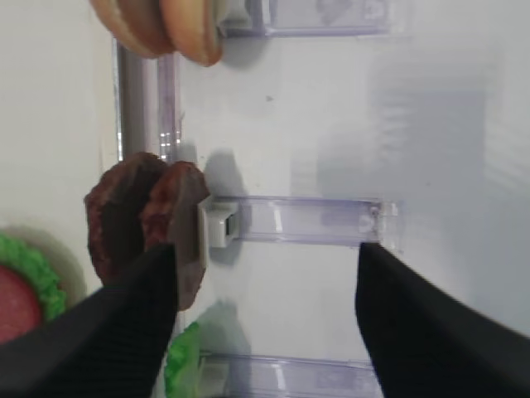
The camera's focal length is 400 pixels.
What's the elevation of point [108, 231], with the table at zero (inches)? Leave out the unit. 3.6
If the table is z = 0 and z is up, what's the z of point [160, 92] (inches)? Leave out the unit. 0.0
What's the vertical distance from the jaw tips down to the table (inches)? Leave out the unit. 6.9
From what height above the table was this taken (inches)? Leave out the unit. 11.5
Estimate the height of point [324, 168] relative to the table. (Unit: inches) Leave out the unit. 0.0
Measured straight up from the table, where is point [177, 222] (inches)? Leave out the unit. 3.2
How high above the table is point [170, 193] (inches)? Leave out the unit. 3.1
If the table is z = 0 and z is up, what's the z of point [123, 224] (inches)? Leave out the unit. 3.1
